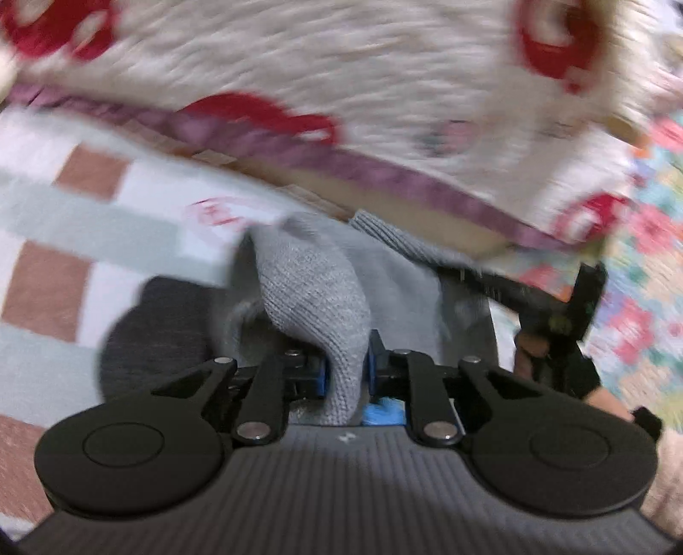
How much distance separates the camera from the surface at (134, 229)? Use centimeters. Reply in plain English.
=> Seen from the camera, the surface at (134, 229) lies at a depth of 23.6 cm.
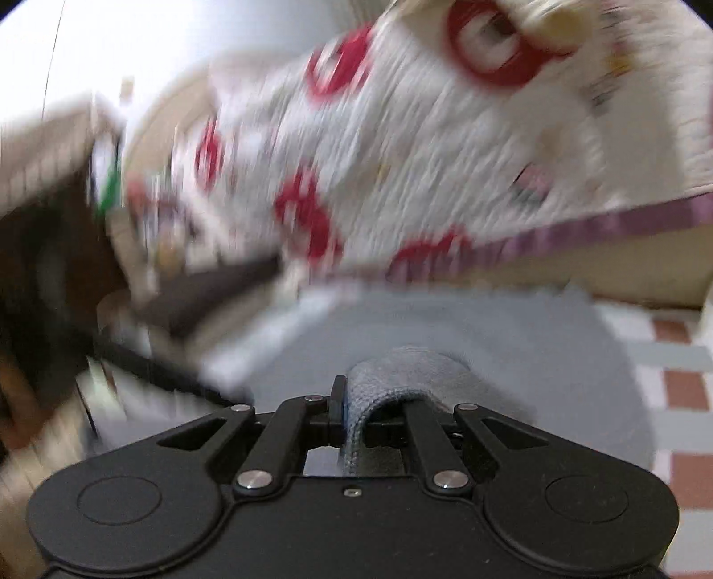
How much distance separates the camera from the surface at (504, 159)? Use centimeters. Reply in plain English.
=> Seen from the camera, the surface at (504, 159) lies at a depth of 45.1 cm.
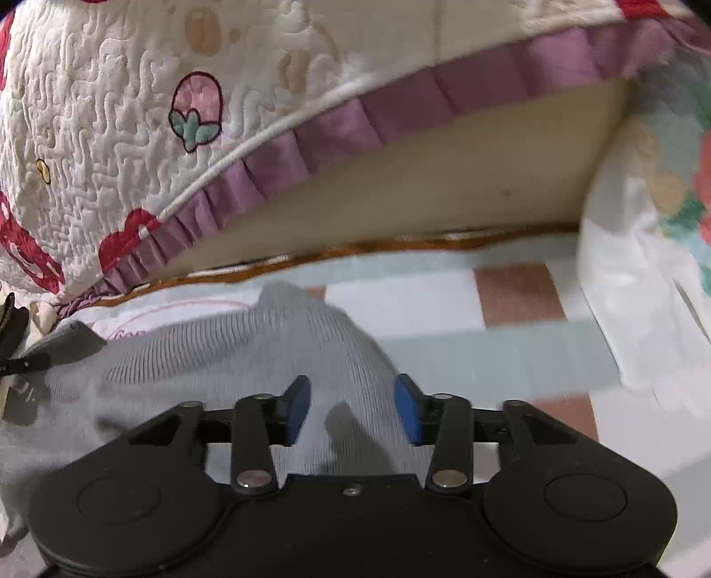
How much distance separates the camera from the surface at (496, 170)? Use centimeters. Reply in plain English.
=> Seen from the camera, the surface at (496, 170) lies at a depth of 24.4 cm.
